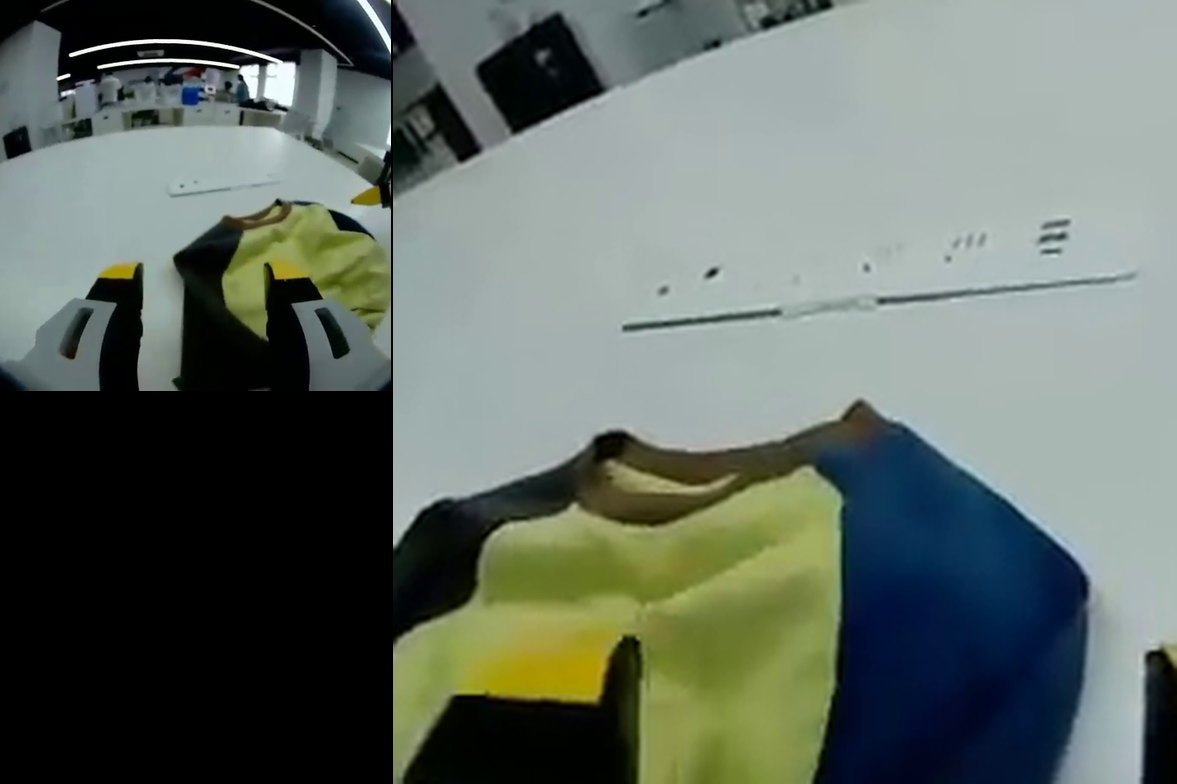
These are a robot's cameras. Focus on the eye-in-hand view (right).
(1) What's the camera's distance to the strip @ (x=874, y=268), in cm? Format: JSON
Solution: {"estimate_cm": 35.1}
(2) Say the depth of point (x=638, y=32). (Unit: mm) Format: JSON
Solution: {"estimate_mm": 2534}
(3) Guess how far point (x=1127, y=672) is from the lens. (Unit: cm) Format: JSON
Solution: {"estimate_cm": 16.3}
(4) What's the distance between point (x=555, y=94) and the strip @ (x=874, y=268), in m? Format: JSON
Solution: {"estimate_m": 2.487}
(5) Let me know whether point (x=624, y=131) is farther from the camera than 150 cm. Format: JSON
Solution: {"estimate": false}
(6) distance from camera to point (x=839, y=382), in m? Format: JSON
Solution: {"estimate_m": 0.303}
